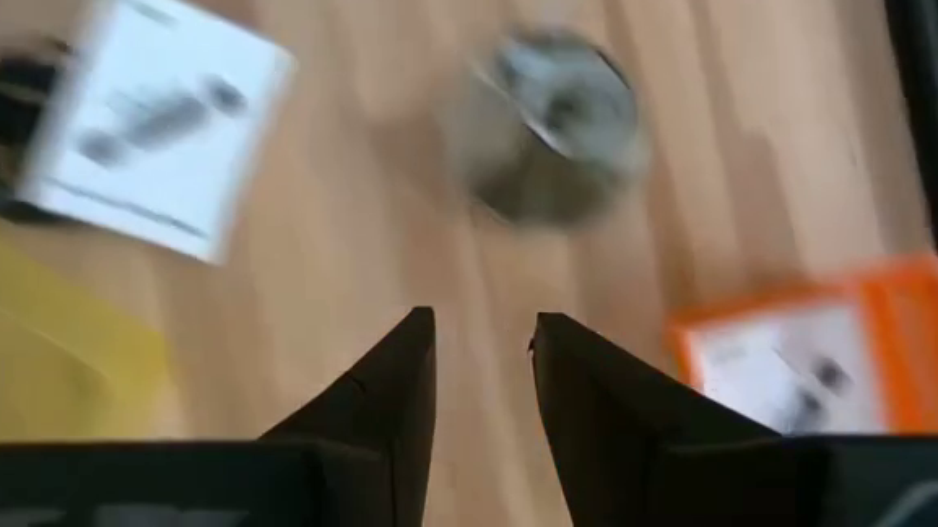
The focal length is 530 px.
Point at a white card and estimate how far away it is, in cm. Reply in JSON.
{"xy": [161, 111], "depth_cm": 26.1}
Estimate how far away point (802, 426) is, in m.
0.260
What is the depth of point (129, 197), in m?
0.262
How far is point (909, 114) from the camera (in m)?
0.273
